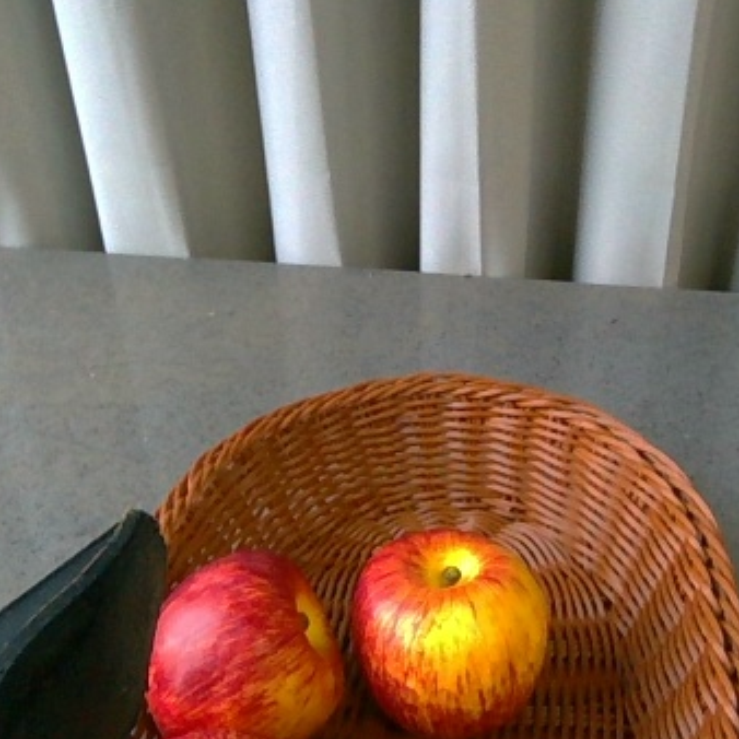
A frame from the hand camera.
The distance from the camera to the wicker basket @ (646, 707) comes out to 32.4 centimeters.
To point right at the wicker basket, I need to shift 7.2 centimeters to the right and 20.4 centimeters down.
